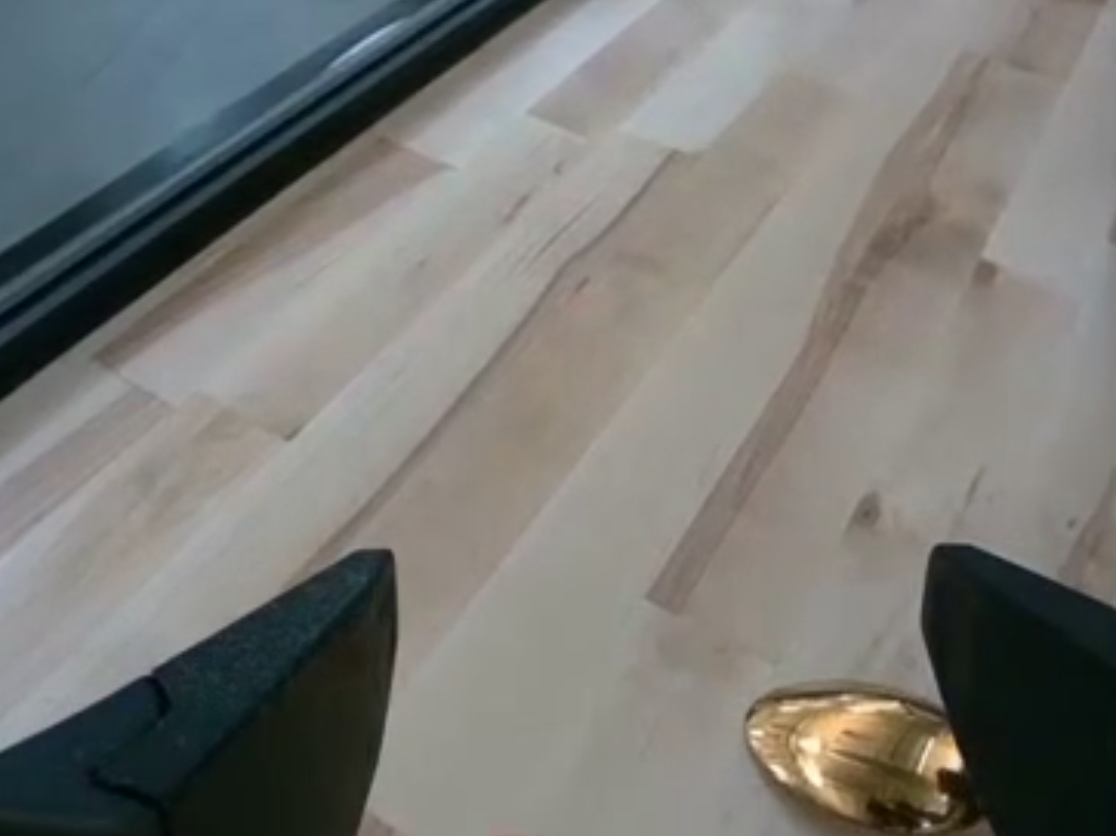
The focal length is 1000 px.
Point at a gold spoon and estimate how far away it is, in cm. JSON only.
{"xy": [855, 748], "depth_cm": 27.0}
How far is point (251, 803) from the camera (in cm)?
7.0
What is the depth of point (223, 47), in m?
2.30
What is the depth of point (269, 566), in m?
0.31
